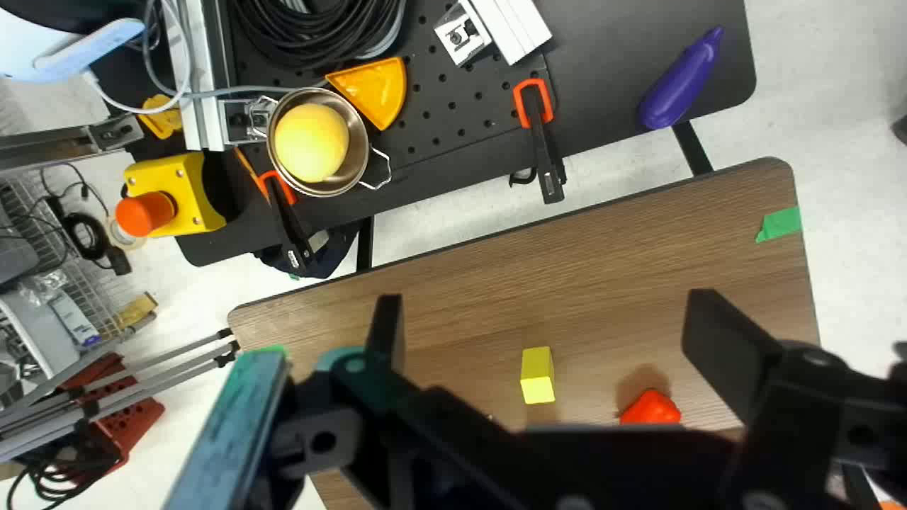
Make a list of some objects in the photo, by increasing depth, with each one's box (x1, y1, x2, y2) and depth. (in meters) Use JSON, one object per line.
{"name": "purple toy eggplant", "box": [639, 26, 724, 130], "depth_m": 0.425}
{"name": "black orange clamp", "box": [510, 79, 567, 204], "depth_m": 0.444}
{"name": "black cable coil", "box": [231, 0, 402, 70], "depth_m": 0.445}
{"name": "yellow ball", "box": [274, 103, 349, 183], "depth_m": 0.449}
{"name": "yellow block", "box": [325, 57, 407, 130], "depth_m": 0.459}
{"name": "metal pot", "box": [250, 87, 392, 198], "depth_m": 0.484}
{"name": "green tape piece", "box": [755, 207, 801, 244], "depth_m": 0.491}
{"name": "yellow block", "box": [124, 152, 226, 237], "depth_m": 0.499}
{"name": "yellow block", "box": [138, 94, 182, 140], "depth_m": 0.504}
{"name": "black orange clamp", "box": [257, 171, 316, 276], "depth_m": 0.519}
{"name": "yellow block", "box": [521, 346, 556, 404], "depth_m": 0.548}
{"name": "black cable coil", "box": [6, 431, 120, 510], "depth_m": 1.572}
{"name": "yellow block", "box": [117, 292, 158, 329], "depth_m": 1.573}
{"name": "red plastic crate", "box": [61, 353, 164, 472], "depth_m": 1.599}

